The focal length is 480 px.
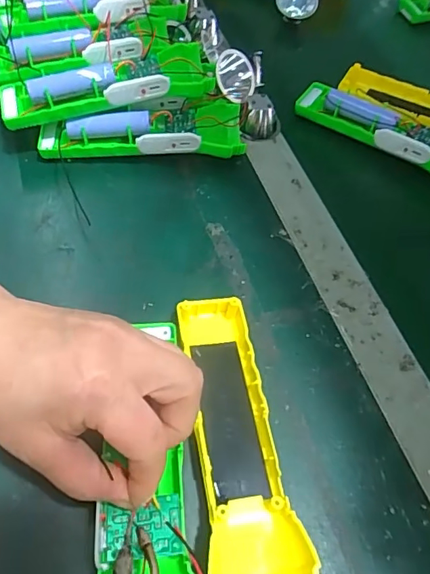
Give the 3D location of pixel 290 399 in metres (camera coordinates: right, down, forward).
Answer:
(0.046, 0.069, 0.304)

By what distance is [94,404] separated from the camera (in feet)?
0.65

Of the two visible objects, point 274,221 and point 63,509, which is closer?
point 63,509

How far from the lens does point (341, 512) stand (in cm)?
27.3

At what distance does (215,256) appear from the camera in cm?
35.3

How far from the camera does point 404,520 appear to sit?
277 mm

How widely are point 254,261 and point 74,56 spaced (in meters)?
0.22

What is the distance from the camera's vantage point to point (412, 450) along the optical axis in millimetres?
297

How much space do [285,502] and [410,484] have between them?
0.08 meters

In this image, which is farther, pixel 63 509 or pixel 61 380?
pixel 63 509

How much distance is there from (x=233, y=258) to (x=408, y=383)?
0.14 metres

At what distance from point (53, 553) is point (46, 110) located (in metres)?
0.29

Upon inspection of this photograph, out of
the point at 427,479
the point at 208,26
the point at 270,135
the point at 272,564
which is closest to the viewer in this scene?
the point at 272,564

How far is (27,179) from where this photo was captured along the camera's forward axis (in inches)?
14.84

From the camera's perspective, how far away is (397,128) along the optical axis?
1.363 ft

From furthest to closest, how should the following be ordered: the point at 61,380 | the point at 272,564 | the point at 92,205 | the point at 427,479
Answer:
the point at 92,205, the point at 427,479, the point at 272,564, the point at 61,380

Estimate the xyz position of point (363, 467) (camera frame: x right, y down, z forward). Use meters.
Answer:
(0.086, 0.104, 0.288)

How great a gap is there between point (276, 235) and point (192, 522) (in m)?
0.20

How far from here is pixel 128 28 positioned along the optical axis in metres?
0.41

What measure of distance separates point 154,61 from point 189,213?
12.8 centimetres

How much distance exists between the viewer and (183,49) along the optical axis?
0.39m

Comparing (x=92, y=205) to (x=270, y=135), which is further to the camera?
(x=270, y=135)

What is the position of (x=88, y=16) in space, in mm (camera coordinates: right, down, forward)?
(-111, -238, 403)
